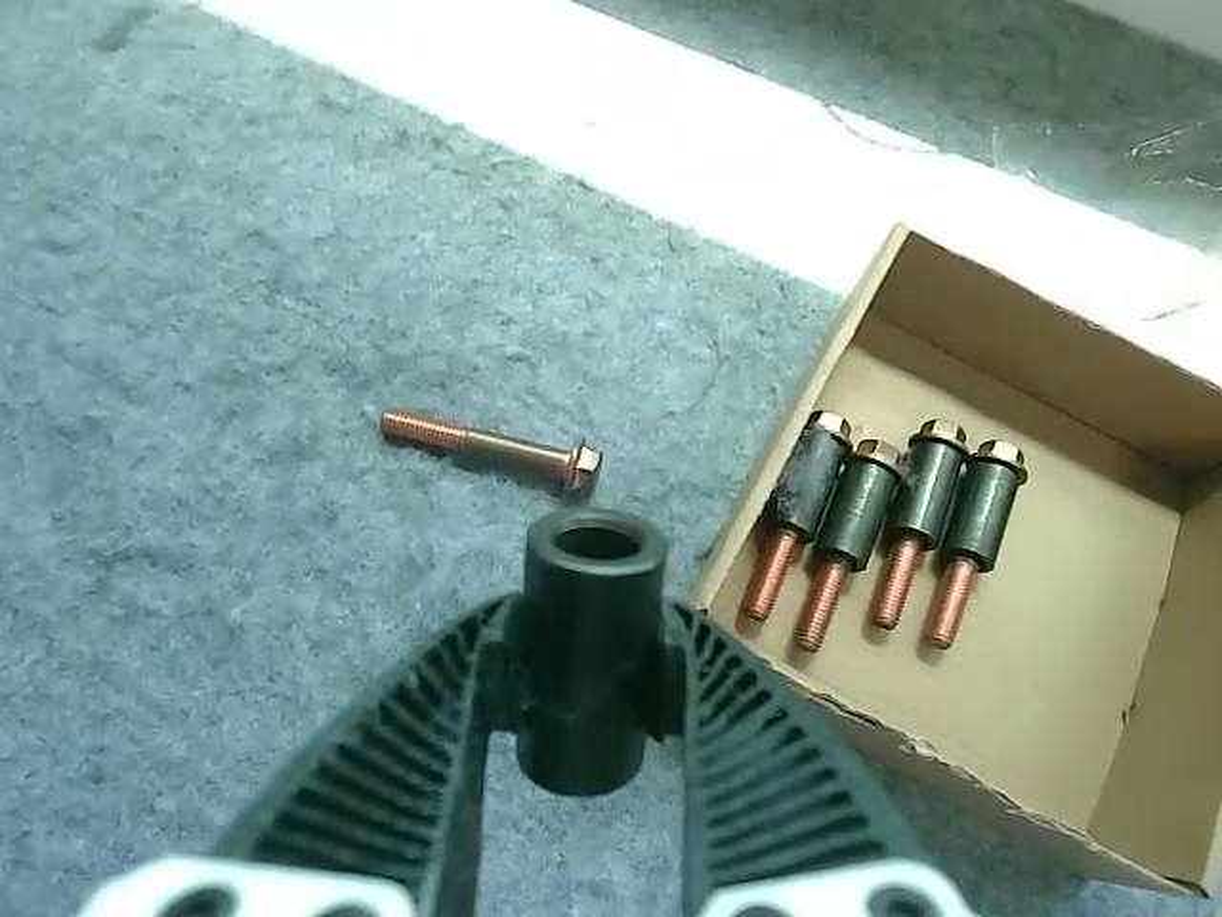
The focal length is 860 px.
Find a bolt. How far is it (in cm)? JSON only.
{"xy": [491, 446], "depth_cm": 28.5}
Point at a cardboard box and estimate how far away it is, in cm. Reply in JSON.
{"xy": [1070, 344], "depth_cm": 29.3}
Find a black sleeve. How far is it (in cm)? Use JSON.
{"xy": [589, 640], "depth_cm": 11.0}
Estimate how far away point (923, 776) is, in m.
0.252
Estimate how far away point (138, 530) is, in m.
0.268
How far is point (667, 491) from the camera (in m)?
0.294
